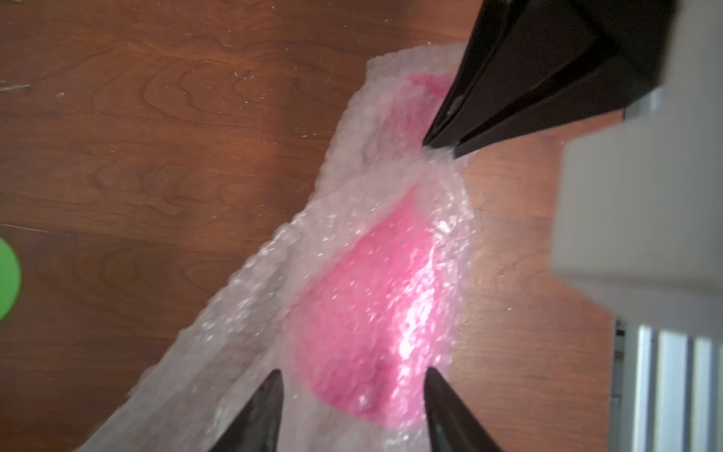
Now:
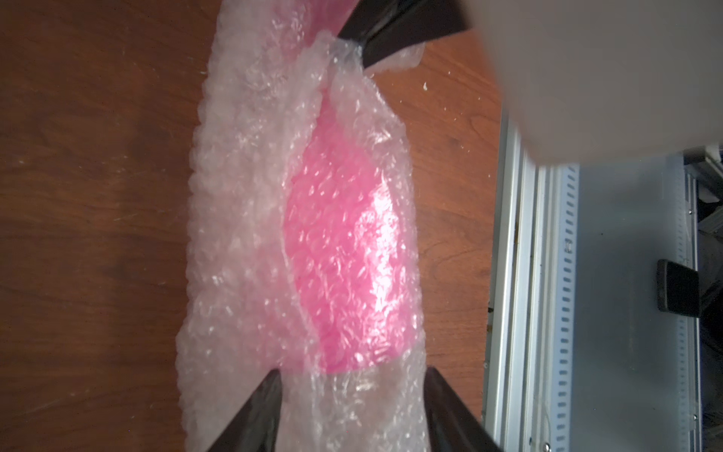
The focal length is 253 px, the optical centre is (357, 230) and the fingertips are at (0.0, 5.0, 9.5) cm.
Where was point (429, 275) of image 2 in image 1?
[520, 289]
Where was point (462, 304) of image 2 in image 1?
[570, 323]
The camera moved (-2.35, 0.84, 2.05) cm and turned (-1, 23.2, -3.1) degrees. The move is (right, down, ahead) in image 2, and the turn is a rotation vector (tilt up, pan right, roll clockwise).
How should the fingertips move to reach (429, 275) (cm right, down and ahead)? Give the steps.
Same point in image 1: (520, 289)
Lens distortion: small
With the camera's turn undone = (520, 289) rotated by (1, -23.2, 3.1) degrees = (397, 281)
Parallax in x = 397 − 429 = -32 px
Pixels from centre = 397 − 357 = 40 px
Depth = (focal length × move right − pixels from centre × move ahead) ÷ parallax = (253 × (-2.35) − 40 × 2.05) ÷ (-32) = (-594.55 − 82) ÷ (-32) = -676.55 ÷ (-32) = 21.1 cm
Right of the camera ≈ 6.1 cm
Down from the camera ≈ 3.5 cm
From the fingertips = (right, down, depth) − fingertips = (6.1, 3.5, 21.1) − (0.0, 5.0, 9.5) = (6.1, -1.5, 11.6) cm
Between the fingers? no
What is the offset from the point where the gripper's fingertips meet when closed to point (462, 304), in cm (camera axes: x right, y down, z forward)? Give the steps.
Same point in image 1: (570, 323)
Lens distortion: small
With the camera's turn undone = (570, 323) rotated by (1, -23.2, 3.1) degrees = (429, 307)
Parallax in x = 429 − 462 = -33 px
Pixels from centre = 429 − 357 = 72 px
Depth = (focal length × move right − pixels from centre × move ahead) ÷ parallax = (253 × (-2.35) − 72 × 2.05) ÷ (-33) = (-594.55 − 147.6) ÷ (-33) = -742.15 ÷ (-33) = 22.5 cm
Right of the camera ≈ 9.4 cm
Down from the camera ≈ 6.1 cm
From the fingertips = (right, down, depth) − fingertips = (9.4, 6.1, 22.5) − (0.0, 5.0, 9.5) = (9.4, 1.1, 13.0) cm
Between the fingers? no
